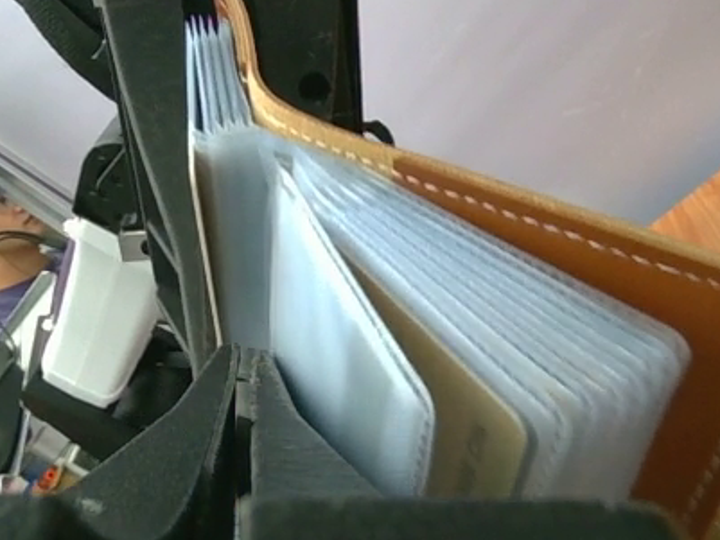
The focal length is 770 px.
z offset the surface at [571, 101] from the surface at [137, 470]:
594 mm
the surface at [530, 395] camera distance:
88 mm
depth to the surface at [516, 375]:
90 mm
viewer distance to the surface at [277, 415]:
106 mm
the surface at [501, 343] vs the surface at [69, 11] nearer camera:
the surface at [501, 343]
